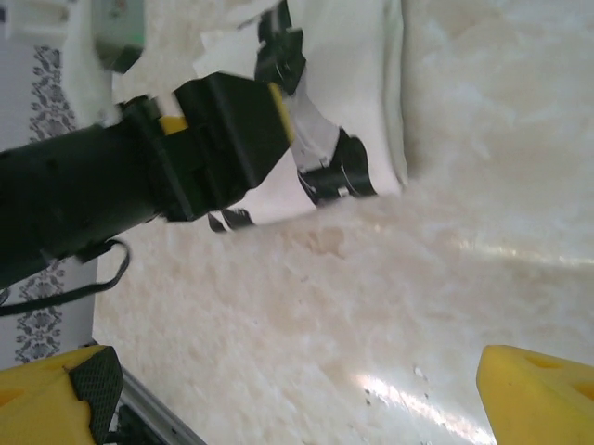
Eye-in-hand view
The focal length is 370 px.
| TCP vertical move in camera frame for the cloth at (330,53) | up |
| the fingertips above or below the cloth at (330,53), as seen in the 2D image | below |
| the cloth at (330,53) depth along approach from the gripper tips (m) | 0.26 |
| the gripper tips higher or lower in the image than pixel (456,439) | higher |
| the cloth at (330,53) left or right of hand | right |
